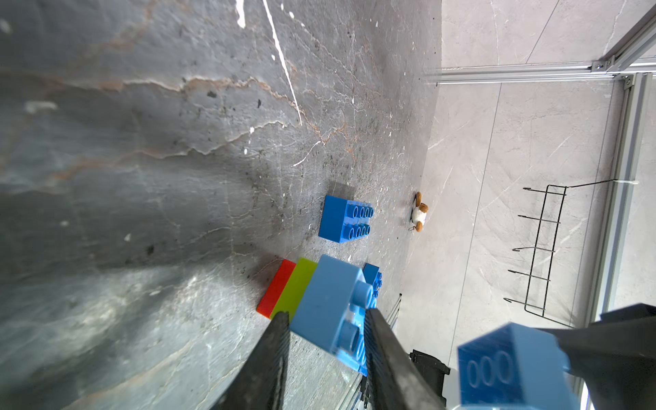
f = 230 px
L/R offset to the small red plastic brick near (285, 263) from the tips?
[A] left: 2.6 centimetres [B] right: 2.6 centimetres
A
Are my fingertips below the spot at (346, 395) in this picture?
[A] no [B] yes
A
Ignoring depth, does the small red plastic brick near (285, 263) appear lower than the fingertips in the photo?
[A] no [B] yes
A
